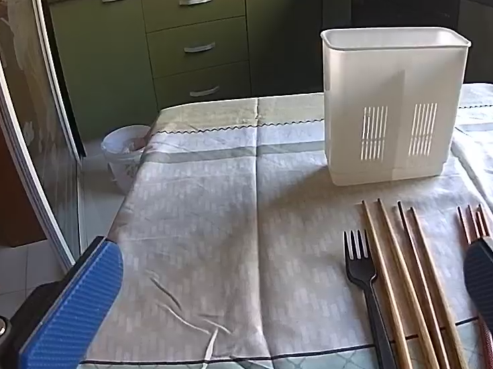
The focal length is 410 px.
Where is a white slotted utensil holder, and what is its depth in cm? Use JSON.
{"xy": [392, 104], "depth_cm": 39.6}
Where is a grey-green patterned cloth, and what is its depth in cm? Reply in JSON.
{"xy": [228, 224], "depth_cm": 39.6}
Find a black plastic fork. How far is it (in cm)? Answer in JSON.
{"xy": [372, 311], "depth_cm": 29.4}
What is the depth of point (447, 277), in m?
0.324
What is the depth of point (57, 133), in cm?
137.6
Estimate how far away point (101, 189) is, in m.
1.583
